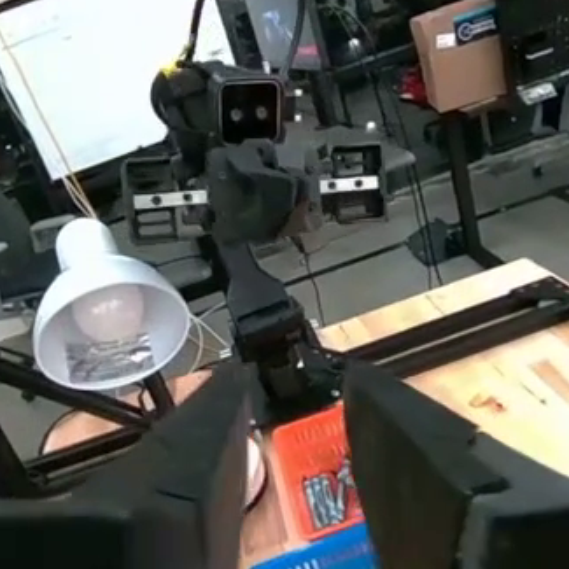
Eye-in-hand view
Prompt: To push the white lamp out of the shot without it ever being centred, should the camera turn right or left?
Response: Right.

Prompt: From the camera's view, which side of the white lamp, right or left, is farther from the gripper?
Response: Left.

